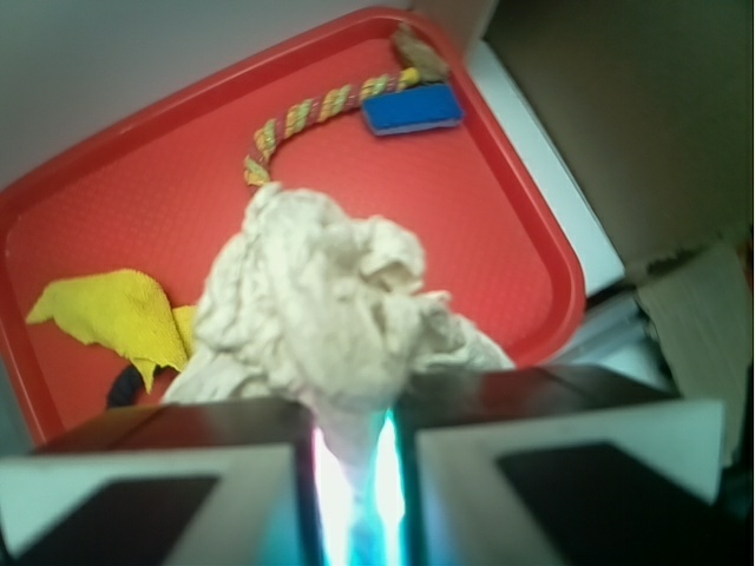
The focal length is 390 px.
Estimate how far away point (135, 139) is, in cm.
29.4
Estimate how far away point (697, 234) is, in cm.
23.3
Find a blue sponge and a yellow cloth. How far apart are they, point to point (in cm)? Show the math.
Blue sponge: pixel (418, 109), depth ≈ 28.6 cm
Yellow cloth: pixel (119, 311), depth ≈ 26.4 cm
Difference across the image ≈ 25.9 cm
Depth difference = 28.6 − 26.4 = 2.2 cm
Distance = √(difference across the image² + depth difference²) = √(25.9² + 2.2²) = 26.0 cm
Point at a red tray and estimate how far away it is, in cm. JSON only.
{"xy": [148, 197], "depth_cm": 29.5}
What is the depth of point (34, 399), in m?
0.28
